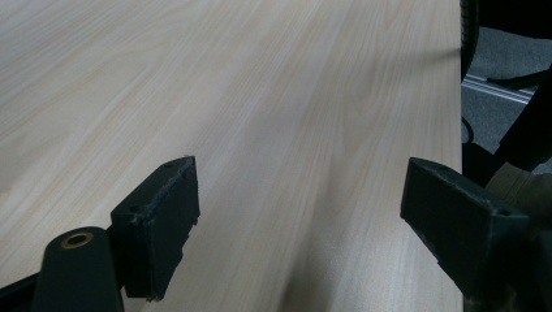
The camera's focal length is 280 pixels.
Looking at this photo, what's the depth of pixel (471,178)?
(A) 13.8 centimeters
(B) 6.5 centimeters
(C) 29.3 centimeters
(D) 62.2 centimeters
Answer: C
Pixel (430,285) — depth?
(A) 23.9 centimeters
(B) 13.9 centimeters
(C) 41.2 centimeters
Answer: B
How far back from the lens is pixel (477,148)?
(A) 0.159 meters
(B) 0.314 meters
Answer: B
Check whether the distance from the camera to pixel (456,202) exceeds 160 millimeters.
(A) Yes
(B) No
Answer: B
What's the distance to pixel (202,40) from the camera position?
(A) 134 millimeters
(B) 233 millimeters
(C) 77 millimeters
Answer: B
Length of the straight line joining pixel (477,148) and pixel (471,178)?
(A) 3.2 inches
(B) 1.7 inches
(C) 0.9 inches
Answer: B
